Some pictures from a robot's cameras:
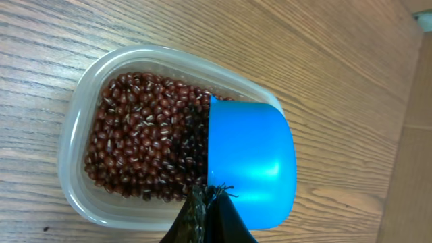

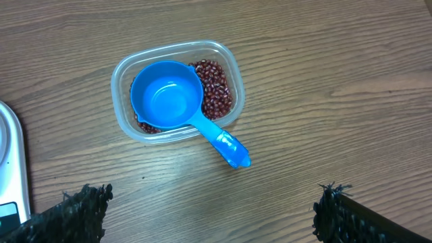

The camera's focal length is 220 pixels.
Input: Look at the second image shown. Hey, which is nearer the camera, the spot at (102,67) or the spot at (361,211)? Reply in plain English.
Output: The nearer one is the spot at (361,211).
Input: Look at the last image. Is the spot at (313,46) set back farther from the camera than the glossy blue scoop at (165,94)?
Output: Yes
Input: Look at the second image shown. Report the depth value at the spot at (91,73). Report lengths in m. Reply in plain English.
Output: Around 0.336 m.
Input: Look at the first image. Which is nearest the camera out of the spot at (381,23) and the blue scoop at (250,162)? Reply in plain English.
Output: the blue scoop at (250,162)
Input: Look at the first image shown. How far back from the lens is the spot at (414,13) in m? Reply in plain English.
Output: 0.427 m, roughly.
